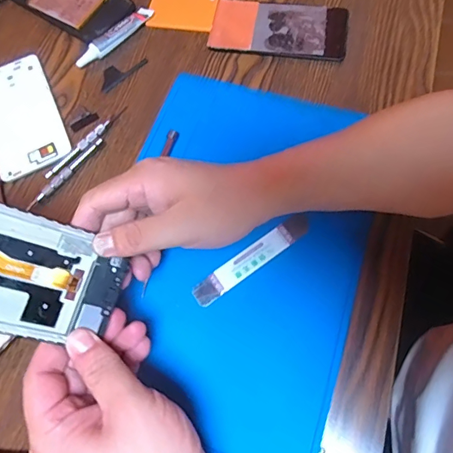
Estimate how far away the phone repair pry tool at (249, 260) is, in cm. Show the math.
Opposite edges: (195, 300), (307, 218)
True span across the line of sight ≈ 12.0 cm
Span in pixels = √((307 − 195)² + (300 − 218)²) = 139 px
Focal length ≈ 430 px
Distance from the camera = focal length × true span ÷ span in pixels = 430 × 12.0 ÷ 139 = 37.1 cm
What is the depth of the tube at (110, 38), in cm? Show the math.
Opposite edges: (76, 65), (151, 9)
True span across the line of sight ≈ 10.6 cm
Span in pixels = √((151 − 76)² + (65 − 9)²) = 94 px
Distance from the camera = focal length × true span ÷ span in pixels = 430 × 10.6 ÷ 94 = 48.5 cm
